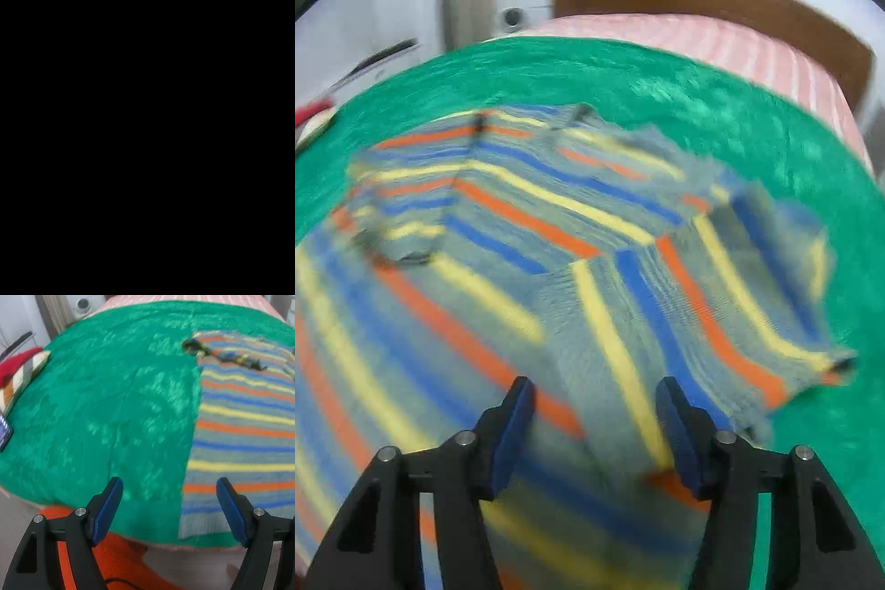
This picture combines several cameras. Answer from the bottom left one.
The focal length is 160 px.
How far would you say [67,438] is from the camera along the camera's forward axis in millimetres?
243

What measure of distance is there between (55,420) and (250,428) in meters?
0.34

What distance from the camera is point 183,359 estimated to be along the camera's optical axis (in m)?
0.30

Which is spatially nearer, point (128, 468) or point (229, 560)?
point (128, 468)

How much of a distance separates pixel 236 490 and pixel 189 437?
93 mm

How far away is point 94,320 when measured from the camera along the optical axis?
70.9cm

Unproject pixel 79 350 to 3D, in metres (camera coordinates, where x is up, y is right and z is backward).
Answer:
(0.308, -0.243, -0.444)

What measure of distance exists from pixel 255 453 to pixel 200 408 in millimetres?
102

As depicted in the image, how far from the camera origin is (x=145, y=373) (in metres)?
0.30

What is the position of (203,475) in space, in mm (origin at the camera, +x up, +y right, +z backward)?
(-39, 64, -173)

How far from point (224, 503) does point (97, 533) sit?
0.264 ft

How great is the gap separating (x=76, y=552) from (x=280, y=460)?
23.3 cm

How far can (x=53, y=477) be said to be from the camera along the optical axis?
211 millimetres

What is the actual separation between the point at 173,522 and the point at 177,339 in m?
0.43

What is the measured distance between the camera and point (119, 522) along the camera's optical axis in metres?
0.17

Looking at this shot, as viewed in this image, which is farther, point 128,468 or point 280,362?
point 280,362

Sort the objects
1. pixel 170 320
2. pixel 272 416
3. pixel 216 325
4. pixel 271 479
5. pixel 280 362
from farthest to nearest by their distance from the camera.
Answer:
pixel 170 320 → pixel 216 325 → pixel 280 362 → pixel 272 416 → pixel 271 479

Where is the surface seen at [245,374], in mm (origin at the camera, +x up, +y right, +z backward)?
(130, 180, -238)

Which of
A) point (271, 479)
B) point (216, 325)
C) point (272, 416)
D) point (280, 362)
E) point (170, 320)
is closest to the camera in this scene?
point (271, 479)

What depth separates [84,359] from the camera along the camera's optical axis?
0.39 meters

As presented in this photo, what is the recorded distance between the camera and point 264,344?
0.31 m

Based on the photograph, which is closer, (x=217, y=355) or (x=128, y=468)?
(x=128, y=468)

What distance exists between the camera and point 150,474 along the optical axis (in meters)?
0.19
